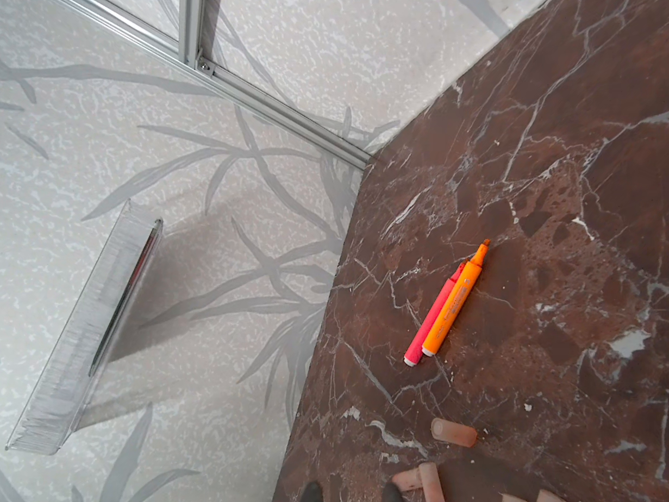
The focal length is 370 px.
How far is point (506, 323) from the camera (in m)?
0.313
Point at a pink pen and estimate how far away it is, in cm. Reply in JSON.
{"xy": [412, 355], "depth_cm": 39.8}
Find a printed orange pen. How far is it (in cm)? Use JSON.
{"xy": [463, 287], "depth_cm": 36.2}
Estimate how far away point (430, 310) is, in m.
0.391
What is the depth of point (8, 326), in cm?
57.7
